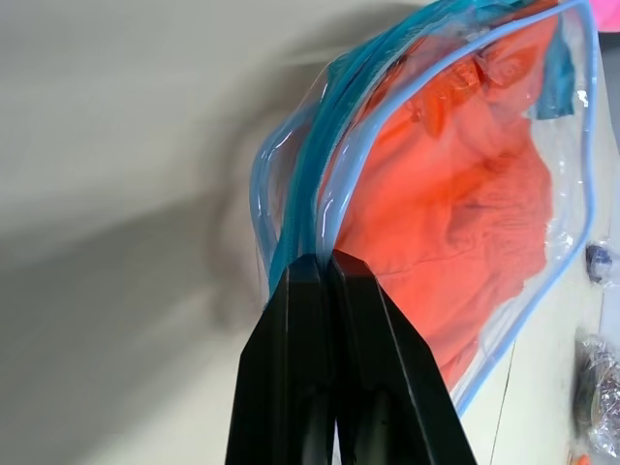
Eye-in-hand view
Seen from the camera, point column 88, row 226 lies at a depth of 11.5 cm.
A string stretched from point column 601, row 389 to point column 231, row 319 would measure 56.1 cm.
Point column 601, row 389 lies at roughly 48.9 cm from the camera.
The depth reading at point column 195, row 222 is 14.0 cm.
